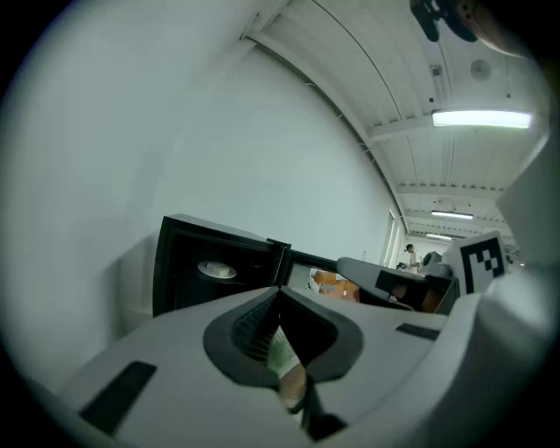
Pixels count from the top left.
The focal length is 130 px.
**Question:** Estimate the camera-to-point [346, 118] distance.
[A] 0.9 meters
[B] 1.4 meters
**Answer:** B

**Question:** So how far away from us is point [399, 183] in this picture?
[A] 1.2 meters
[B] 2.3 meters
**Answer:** B

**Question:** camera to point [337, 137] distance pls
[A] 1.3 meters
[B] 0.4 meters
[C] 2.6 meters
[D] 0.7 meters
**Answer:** A

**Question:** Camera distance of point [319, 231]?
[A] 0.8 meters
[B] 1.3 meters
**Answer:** B

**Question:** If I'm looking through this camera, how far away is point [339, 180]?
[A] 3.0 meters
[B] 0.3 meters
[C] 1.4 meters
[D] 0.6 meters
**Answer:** C

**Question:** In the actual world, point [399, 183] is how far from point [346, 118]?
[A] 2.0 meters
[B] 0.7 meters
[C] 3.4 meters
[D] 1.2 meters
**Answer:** A

